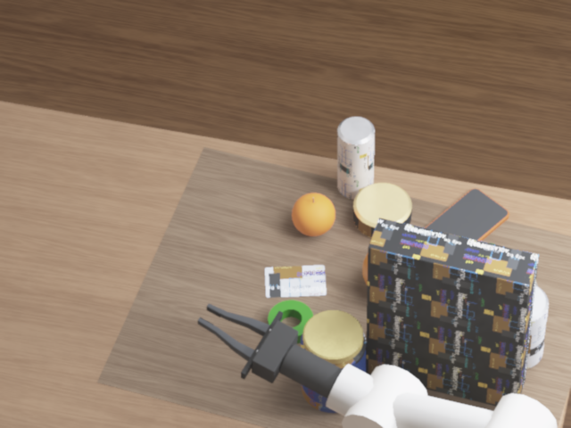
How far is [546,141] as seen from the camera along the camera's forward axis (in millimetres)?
4585

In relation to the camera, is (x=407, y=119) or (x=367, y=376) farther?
(x=407, y=119)

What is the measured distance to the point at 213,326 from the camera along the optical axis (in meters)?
3.14

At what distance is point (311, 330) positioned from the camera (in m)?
3.24

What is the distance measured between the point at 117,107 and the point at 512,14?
81.1cm

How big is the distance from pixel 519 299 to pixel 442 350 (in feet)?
0.60

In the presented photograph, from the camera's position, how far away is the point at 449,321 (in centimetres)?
320.0

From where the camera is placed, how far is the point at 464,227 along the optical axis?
3.50 metres

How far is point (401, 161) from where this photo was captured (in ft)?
14.96

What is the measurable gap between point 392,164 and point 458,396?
127.5 cm

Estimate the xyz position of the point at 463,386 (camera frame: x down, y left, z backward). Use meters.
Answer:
(0.237, -0.244, -3.307)

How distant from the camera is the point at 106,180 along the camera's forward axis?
3582 mm

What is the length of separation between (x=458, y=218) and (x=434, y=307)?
35.4 cm

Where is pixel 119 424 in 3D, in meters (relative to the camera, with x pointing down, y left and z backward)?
(0.290, 0.229, -3.312)

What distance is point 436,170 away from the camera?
4544 millimetres

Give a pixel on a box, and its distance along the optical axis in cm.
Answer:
(450,310), 318.1 cm

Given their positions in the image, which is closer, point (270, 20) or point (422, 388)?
point (422, 388)

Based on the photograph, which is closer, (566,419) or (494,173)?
(566,419)
